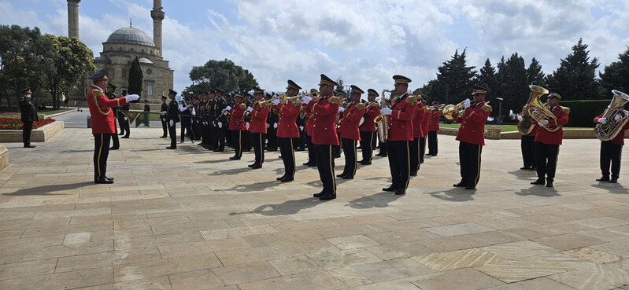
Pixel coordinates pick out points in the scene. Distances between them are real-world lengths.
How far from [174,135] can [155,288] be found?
11.7m

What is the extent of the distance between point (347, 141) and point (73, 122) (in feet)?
95.3

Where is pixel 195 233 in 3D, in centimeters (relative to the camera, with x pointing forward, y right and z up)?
(459, -128, -95)

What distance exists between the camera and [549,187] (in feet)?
26.7

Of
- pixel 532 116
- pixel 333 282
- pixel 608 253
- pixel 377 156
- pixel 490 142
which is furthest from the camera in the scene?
pixel 490 142

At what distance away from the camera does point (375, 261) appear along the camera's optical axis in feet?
12.6

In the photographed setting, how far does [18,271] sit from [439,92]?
56.4 meters

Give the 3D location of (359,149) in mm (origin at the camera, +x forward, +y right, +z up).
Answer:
(15328, 1615, -170)

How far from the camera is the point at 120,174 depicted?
856cm

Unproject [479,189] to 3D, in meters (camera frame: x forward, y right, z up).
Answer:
(7.75, 3.01, -0.82)

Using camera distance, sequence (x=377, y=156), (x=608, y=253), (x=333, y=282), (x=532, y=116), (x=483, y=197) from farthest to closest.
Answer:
(x=377, y=156) → (x=532, y=116) → (x=483, y=197) → (x=608, y=253) → (x=333, y=282)

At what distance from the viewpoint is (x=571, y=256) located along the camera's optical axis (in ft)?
13.4

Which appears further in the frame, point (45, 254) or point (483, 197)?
point (483, 197)

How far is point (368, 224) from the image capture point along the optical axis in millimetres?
5109

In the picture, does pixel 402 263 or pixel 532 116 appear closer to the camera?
pixel 402 263

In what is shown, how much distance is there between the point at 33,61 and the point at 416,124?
53648mm

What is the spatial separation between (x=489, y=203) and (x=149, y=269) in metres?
5.00

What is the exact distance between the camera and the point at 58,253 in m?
3.86

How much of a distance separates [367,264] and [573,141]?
23.3 meters

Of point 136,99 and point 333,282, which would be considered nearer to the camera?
point 333,282

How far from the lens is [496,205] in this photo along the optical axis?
21.0 feet

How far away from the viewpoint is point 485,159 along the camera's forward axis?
42.0 feet

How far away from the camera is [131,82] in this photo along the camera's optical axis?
245ft
